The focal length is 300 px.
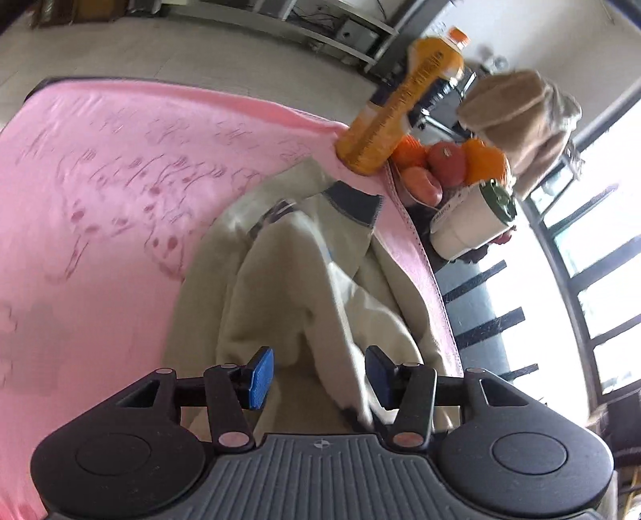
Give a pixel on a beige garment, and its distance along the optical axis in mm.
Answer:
(521, 120), 1076 mm

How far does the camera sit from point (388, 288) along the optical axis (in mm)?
361

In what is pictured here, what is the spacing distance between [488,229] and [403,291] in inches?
7.30

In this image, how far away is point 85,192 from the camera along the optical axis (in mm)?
237

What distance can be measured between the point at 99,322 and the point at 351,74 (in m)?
2.25

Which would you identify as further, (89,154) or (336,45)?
(336,45)

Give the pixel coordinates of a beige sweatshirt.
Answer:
[304,280]

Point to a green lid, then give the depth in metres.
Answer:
(498, 202), 0.395 metres

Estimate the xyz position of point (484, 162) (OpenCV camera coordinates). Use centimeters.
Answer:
(29.8, -22.3, 46.4)

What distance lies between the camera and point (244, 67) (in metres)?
1.21

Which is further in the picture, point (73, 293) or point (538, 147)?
point (538, 147)

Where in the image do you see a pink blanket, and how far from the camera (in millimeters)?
[100,180], 251 millimeters

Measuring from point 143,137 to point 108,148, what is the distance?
0.05m

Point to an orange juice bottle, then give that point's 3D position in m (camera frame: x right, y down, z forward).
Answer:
(400, 116), at (0.116, -0.251, 0.389)

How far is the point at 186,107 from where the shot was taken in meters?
0.35

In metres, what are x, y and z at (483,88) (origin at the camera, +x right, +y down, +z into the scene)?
(0.849, -1.032, 1.160)

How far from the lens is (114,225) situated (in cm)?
24.4

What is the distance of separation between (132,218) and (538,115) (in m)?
1.66

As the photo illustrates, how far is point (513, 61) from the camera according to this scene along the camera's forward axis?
5.552ft

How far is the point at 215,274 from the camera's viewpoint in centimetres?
27.1

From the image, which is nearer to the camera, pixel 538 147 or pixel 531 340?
pixel 538 147

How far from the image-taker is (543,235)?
202.7 centimetres
